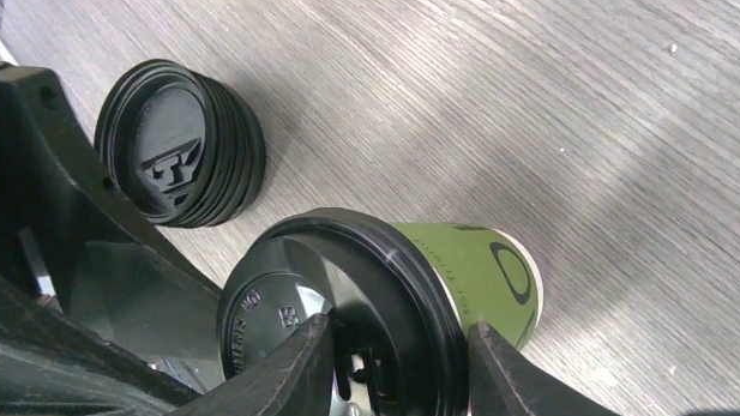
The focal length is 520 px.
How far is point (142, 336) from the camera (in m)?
0.193
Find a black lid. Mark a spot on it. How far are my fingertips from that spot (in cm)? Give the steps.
Where the fingertips would meet: pixel (401, 331), depth ≈ 14.9 cm
Black lid: pixel (176, 134), depth ≈ 29.6 cm
Ahead = object depth - fingertip depth = 29.6 - 14.9 = 14.7 cm
Right of the fingertips ≈ -13.2 cm
Down from the fingertips ≈ -9.4 cm
Distance = √(ahead² + right² + down²) = √(14.7² + (-13.2)² + (-9.4)²) = 21.9 cm
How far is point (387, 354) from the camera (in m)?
0.127
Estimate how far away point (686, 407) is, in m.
0.204
